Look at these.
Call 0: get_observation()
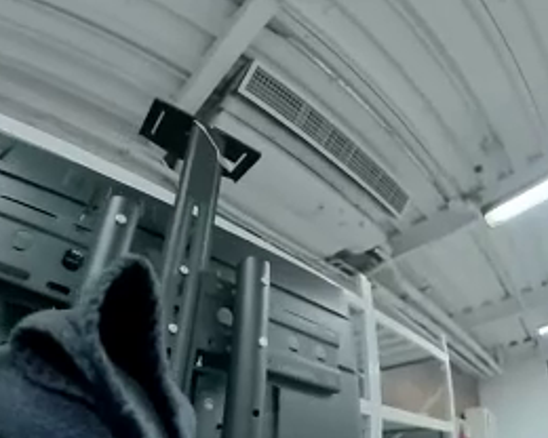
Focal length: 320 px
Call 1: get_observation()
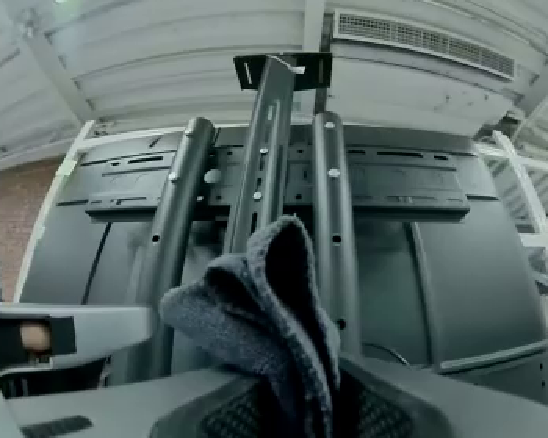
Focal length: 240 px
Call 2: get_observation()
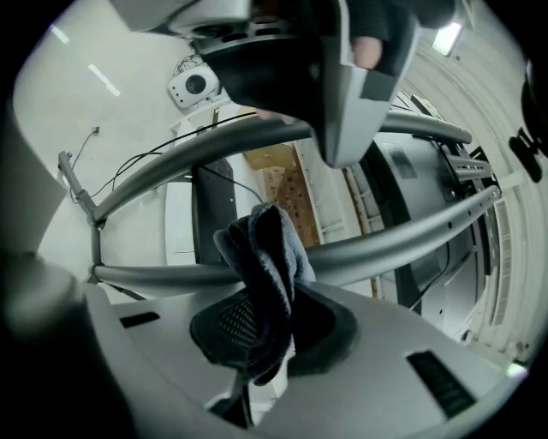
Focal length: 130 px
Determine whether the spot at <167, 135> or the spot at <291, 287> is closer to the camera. the spot at <291, 287>
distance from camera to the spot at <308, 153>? approximately 39.8 in
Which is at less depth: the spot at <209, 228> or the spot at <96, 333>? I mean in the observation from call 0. the spot at <96, 333>
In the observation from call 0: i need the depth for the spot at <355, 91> approximately 70.2 in
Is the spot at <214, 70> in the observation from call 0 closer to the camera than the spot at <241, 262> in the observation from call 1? no
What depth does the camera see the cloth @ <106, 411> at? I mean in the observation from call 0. approximately 2.3 in
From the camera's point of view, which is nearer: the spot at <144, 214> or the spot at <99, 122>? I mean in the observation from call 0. the spot at <144, 214>
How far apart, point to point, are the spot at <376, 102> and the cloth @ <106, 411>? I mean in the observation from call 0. approximately 78.3 in
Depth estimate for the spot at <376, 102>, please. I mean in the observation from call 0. approximately 72.0 in
